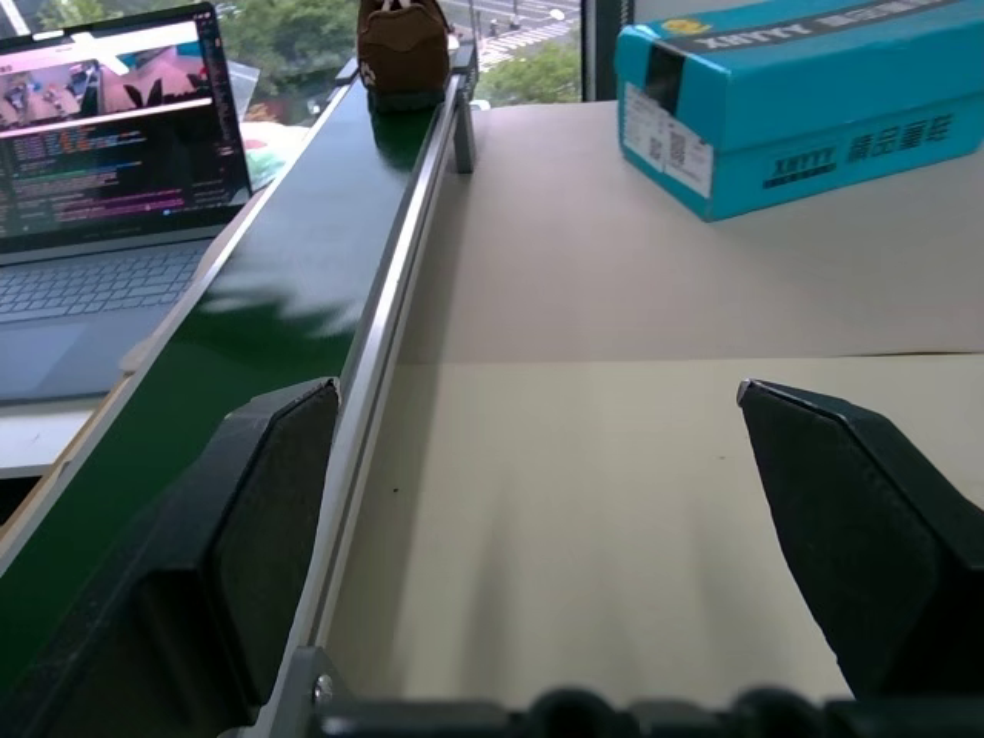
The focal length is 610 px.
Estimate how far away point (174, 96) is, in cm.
58.6
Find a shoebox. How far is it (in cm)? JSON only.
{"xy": [777, 100], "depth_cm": 33.7}
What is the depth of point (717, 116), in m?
0.339
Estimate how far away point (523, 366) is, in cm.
29.8
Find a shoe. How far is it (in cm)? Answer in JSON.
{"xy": [405, 65], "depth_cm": 40.5}
